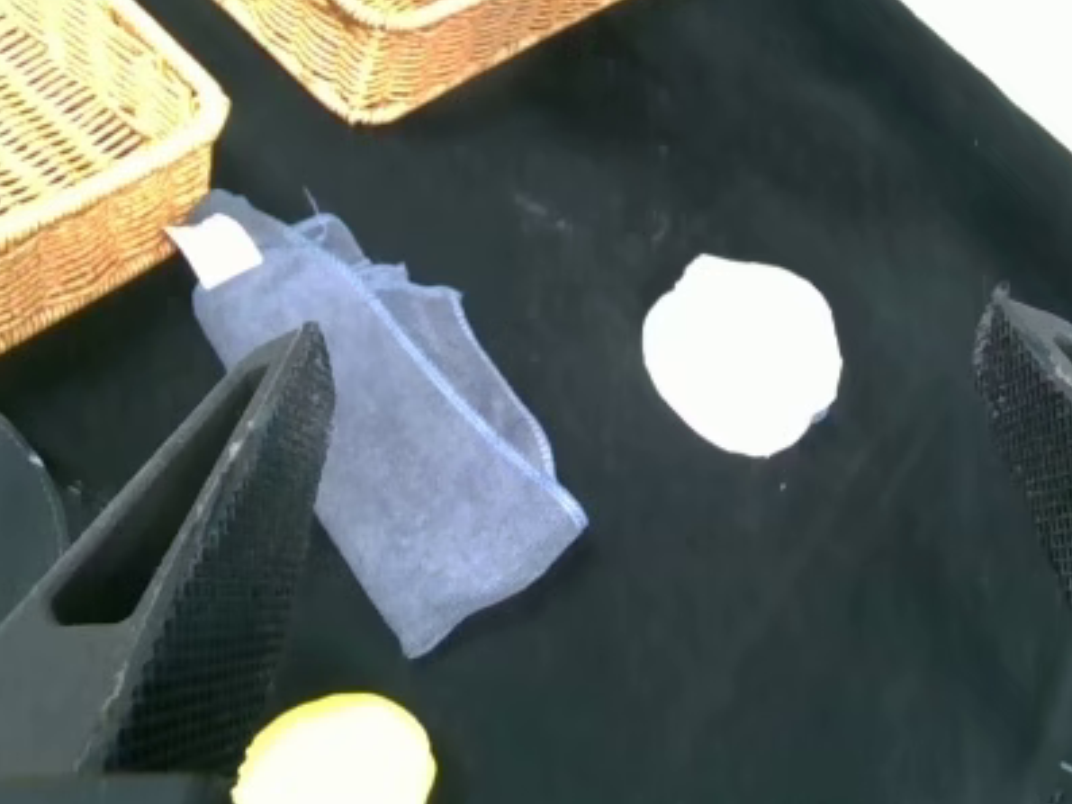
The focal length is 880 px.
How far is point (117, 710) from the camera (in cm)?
6.9
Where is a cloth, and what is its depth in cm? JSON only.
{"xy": [452, 519], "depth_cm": 33.8}
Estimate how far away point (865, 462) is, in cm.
47.2
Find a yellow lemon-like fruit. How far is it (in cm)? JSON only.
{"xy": [338, 772], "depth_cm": 26.0}
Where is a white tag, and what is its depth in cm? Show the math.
Location: (217, 249)
Edge pixels: (186, 260), (244, 231)
Apparent size = sqrt((244 - 186)**2 + (260 - 231)**2) = 65 px
Actual size ~ 2.5 cm
Distance = focal length * actual size / apparent size = 880 * 2.5 / 65 = 33.8 cm
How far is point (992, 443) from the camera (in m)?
0.52
